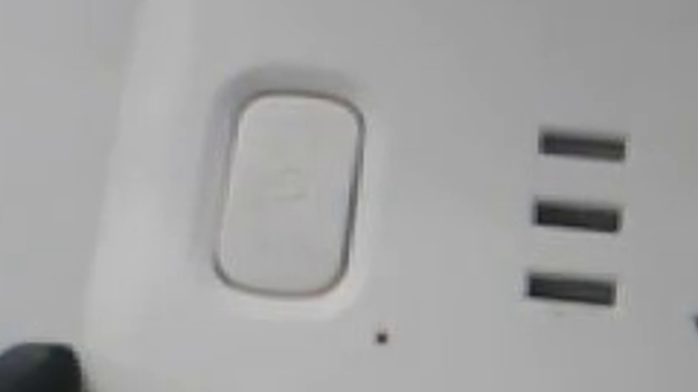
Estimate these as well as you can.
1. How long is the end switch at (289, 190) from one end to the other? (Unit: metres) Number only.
0.015
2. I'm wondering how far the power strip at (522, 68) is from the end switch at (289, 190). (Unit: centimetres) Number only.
2.0
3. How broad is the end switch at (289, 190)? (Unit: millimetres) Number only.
10
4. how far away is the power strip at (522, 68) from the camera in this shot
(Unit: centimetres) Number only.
11.0
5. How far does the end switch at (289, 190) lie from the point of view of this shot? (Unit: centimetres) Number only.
10.8
